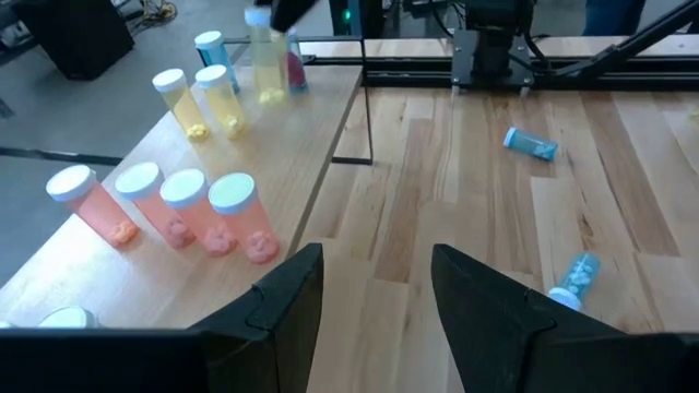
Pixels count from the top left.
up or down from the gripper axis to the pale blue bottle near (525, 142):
down
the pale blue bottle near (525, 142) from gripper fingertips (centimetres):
43.0
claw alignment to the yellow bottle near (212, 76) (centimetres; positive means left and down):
[+12.6, -5.1]
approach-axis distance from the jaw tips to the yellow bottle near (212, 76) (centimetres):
21.0
